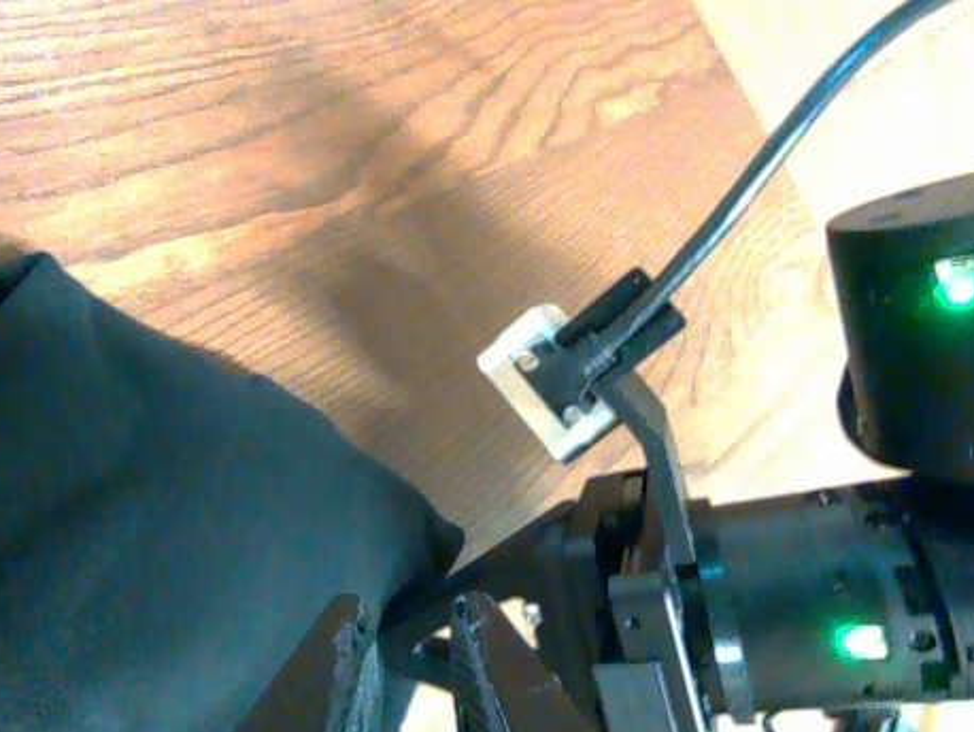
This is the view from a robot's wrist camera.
Question: In this picture, how far from the camera is the dark fabric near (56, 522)?
A. 17.8 cm B. 10.8 cm
Answer: A

Question: Looking at the image, is the dark fabric situated on the gripper's left or right?
A. right B. left
Answer: B

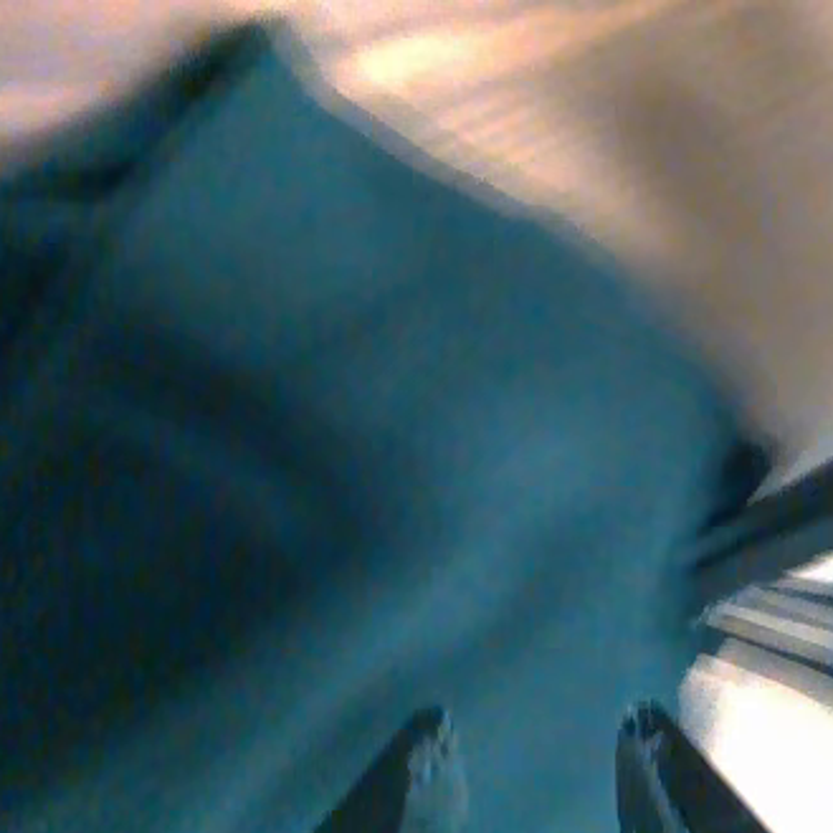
Question: In this picture, how far from the camera is the dark fabric near (317, 492)?
A. 19.0 cm B. 34.1 cm
Answer: A

Question: Looking at the image, is the dark fabric near (317, 492) situated on the gripper's left or right?
A. left B. right
Answer: A

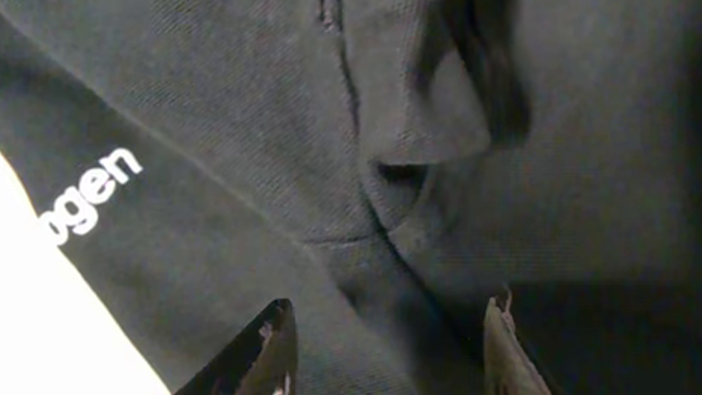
Question: In this picture, how far from the camera is the black fabric near (460, 94)?
A. 5.0 cm B. 10.0 cm C. 19.9 cm
Answer: B

Question: Looking at the image, is the black fabric near (460, 94) situated on the gripper's left or right?
A. left B. right
Answer: B

